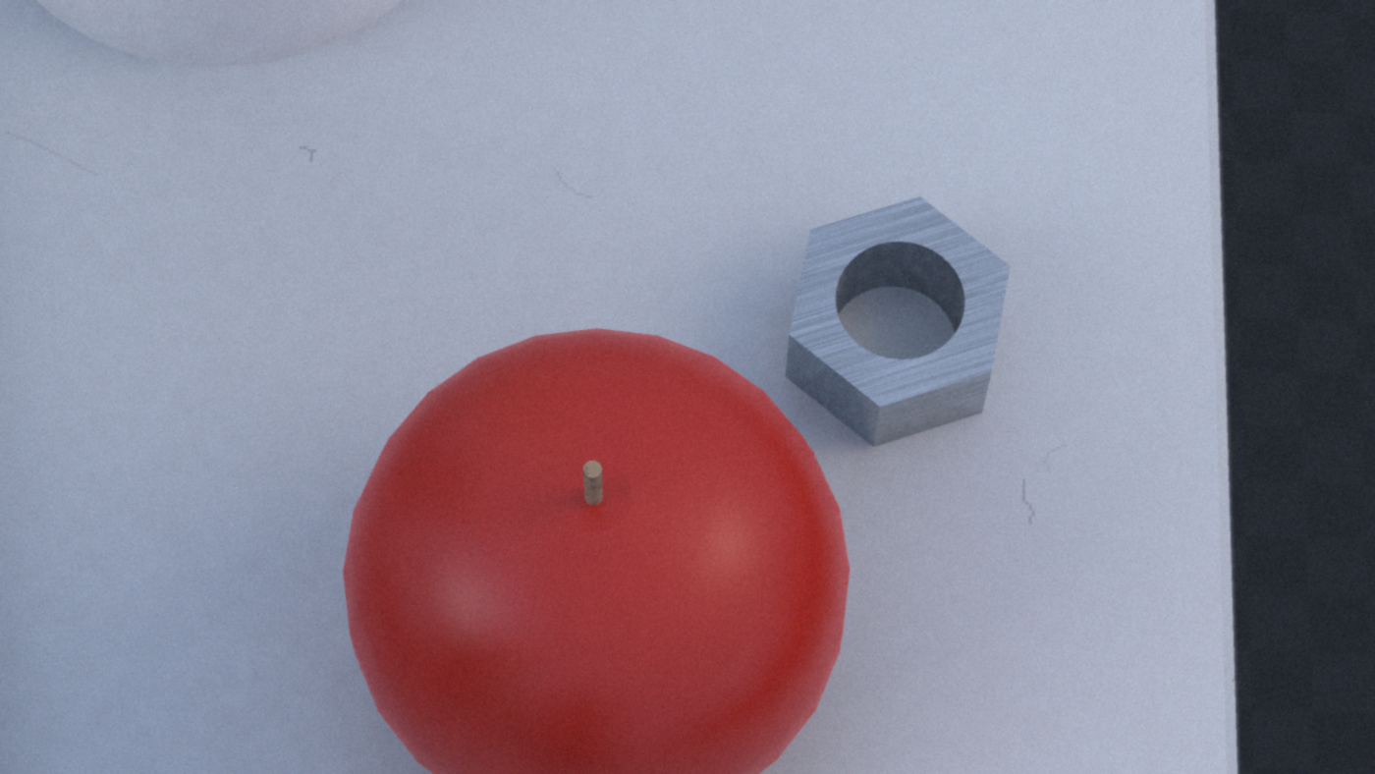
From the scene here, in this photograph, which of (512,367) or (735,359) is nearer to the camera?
(512,367)

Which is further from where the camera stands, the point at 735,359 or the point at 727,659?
the point at 735,359

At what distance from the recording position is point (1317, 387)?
121.4 cm

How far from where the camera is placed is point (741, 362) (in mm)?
556

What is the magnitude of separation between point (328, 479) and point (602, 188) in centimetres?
6.7

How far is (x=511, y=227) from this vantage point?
0.57 m

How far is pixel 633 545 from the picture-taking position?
1.550 feet

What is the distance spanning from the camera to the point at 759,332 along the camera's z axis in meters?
0.56

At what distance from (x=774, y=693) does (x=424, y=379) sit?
100 millimetres

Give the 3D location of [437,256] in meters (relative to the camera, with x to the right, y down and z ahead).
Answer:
(-0.041, -0.021, 0.563)

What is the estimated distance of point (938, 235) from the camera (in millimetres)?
547

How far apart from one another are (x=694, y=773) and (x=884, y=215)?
0.354 ft

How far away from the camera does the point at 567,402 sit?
0.48 m

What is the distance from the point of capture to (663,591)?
1.548 feet

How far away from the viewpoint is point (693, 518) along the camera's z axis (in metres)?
0.47

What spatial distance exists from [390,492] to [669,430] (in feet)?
0.13

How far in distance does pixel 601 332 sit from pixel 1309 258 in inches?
30.30

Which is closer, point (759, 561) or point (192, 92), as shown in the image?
point (759, 561)

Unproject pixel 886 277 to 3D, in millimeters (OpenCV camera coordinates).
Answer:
(32, -18, 559)

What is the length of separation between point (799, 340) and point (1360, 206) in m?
0.74

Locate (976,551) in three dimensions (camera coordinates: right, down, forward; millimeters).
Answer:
(46, 26, 544)
